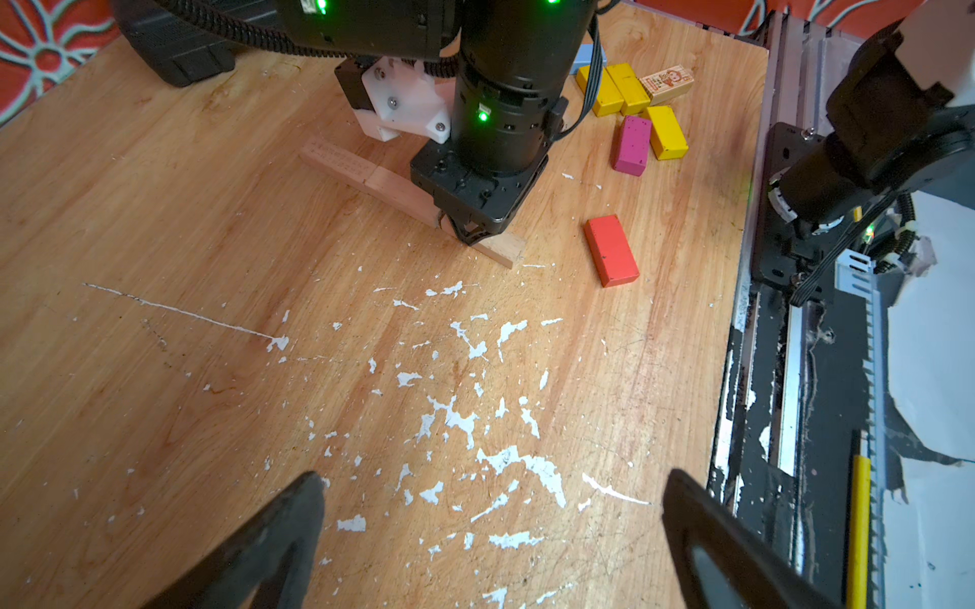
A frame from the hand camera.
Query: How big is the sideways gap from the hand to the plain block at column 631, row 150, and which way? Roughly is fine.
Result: right 14cm
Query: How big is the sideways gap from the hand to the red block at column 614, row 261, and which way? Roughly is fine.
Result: right 11cm
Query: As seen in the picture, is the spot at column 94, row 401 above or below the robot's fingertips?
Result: above
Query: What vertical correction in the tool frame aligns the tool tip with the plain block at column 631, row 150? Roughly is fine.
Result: up 5cm
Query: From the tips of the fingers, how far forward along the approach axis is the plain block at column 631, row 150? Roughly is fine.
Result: 31cm
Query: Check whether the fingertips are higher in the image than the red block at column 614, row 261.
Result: no
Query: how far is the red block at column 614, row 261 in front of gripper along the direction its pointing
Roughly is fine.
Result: 22cm
